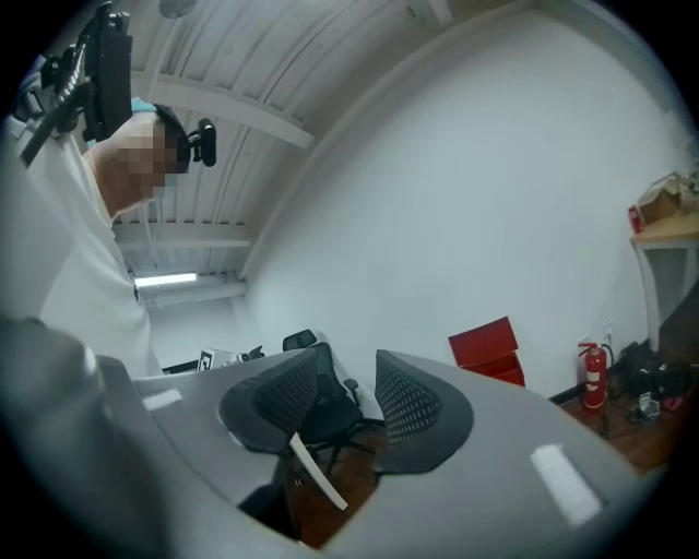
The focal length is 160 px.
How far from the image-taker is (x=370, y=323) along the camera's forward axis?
1114 millimetres

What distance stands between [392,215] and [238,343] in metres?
2.725

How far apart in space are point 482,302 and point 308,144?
162.5cm

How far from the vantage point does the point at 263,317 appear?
2.062 metres

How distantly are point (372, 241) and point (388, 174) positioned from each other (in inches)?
18.17

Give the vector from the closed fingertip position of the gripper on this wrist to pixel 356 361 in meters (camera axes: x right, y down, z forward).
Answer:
(0.055, 0.616, 1.095)

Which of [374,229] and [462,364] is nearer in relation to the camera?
[462,364]

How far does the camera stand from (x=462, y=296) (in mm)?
774

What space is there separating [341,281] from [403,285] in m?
0.477

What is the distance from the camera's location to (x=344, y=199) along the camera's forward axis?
1173 mm

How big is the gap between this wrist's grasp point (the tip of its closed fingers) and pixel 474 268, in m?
0.905

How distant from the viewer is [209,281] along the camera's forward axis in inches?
82.30

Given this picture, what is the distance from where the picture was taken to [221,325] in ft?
6.946

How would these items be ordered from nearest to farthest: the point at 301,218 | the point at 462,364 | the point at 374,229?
1. the point at 462,364
2. the point at 374,229
3. the point at 301,218

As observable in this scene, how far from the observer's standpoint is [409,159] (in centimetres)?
87.4

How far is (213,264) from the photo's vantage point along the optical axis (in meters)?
2.031

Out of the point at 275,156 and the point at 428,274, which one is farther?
the point at 275,156

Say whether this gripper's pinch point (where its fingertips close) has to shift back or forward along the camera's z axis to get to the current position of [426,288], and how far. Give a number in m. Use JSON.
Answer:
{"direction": "forward", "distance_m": 0.781}

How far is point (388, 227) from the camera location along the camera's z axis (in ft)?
3.275

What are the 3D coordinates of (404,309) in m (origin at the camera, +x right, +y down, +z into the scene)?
(0.331, 0.203, 0.968)

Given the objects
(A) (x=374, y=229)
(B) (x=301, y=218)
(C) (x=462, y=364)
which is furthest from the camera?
(B) (x=301, y=218)

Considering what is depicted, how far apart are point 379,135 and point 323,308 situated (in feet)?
4.622

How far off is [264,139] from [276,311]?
69.27 inches

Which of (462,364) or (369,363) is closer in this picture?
(462,364)

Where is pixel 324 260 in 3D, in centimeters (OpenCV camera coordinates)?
(-20.7, -12.9, 132.6)

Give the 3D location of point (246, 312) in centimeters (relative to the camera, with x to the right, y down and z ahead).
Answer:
(-167.8, 59.1, 237.6)

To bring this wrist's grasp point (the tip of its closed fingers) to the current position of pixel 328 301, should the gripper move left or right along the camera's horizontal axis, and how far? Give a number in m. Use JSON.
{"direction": "left", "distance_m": 0.175}
